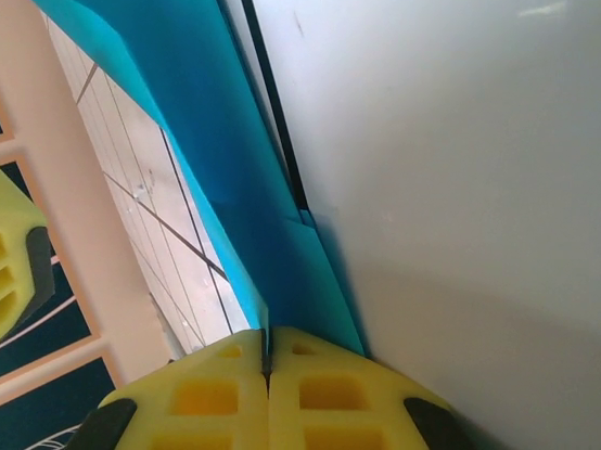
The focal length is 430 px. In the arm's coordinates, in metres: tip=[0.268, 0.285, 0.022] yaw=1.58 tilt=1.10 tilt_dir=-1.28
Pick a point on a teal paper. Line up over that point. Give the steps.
Teal paper: at (183, 125)
Spot straight below the gripper: (314, 328)
Error right in the image ≈ -0.026 m
Error up in the image ≈ 0.044 m
Image right, in the arm's axes = (cos(yaw), sin(yaw)) = (cos(1.58), sin(1.58)) = (-0.009, 1.000)
Image up, in the arm's axes = (-sin(yaw), cos(yaw)) = (-1.000, -0.009)
Move = error right × image right + error up × image up = -0.026 × (-0.009, 1.000) + 0.044 × (-1.000, -0.009) = (-0.044, -0.026) m
New position = tip + move = (0.268, 0.285) + (-0.044, -0.026) = (0.224, 0.259) m
Distance to move = √((-0.044)² + (-0.026)²) = 0.051 m
Lined up before the move (within 0.02 m)? 0.051 ≥ 0.02, so no
